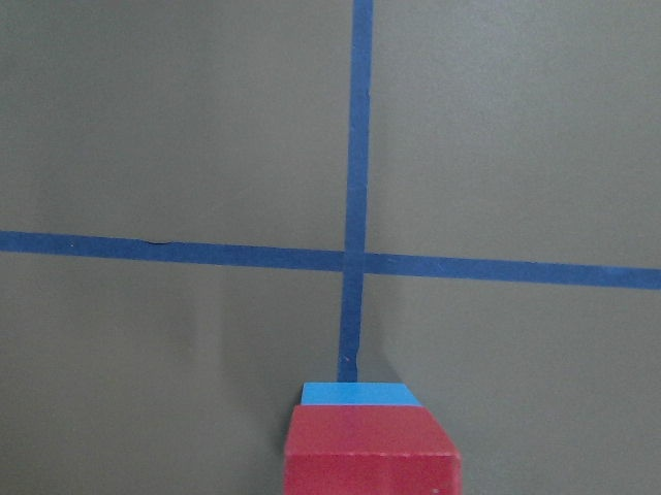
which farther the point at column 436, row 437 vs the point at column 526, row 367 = The point at column 526, row 367.
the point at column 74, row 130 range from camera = 23.7 cm.
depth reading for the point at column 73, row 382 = 23.2 cm.
